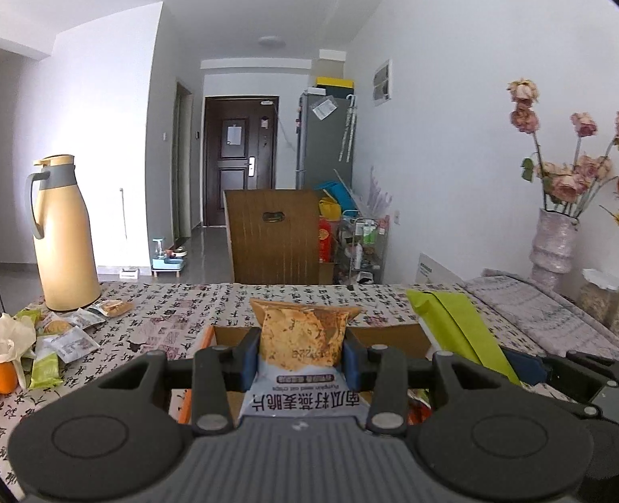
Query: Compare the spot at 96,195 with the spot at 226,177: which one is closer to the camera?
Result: the spot at 96,195
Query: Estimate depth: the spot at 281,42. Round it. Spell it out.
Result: eleven feet
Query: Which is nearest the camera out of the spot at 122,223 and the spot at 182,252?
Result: the spot at 122,223
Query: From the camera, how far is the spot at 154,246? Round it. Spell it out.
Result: nine feet
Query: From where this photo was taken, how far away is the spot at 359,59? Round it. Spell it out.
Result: nine feet
